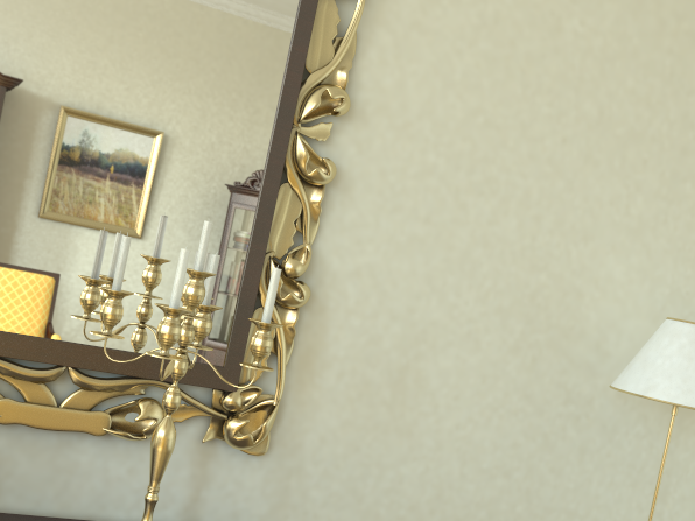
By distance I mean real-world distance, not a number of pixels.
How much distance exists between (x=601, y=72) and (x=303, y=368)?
4.04 feet

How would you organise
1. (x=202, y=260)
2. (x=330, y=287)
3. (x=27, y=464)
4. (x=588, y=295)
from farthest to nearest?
(x=588, y=295), (x=330, y=287), (x=27, y=464), (x=202, y=260)

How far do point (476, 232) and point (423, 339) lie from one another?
337mm

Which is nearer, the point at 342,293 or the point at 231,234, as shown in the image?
the point at 231,234

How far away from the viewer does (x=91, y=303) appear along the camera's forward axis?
2.48m

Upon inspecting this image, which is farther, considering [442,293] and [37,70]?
[442,293]

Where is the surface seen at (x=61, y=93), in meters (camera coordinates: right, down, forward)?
(-0.65, -0.38, 2.42)

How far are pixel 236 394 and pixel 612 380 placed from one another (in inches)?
47.5

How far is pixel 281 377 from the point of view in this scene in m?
2.67

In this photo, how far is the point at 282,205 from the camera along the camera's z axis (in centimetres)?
265

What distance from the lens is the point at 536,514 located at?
305 cm

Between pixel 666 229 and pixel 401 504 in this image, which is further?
pixel 666 229

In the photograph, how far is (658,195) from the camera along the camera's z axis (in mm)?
3132

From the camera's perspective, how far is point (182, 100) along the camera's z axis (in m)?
2.53

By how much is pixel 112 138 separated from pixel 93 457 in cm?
77

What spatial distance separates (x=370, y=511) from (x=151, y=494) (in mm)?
746

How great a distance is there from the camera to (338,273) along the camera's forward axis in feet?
9.05

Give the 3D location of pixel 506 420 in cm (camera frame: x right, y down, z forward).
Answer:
(47, 47, 298)

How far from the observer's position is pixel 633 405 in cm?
315

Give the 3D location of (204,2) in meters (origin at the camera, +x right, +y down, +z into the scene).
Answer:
(-0.34, -0.61, 2.53)

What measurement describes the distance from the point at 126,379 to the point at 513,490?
1201mm

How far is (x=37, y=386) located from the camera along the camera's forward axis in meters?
2.46

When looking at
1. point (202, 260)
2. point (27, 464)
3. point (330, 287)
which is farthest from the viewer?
point (330, 287)
